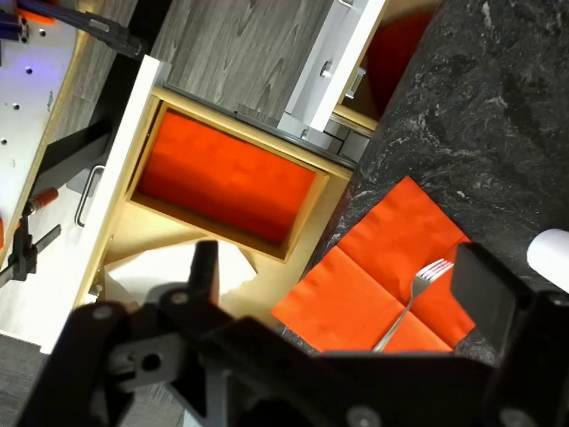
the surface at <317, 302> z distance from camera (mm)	589
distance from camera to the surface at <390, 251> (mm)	580
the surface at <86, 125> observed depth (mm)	1215
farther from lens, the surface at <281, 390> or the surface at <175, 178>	surface at <175, 178>
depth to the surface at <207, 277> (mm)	127
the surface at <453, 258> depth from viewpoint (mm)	595
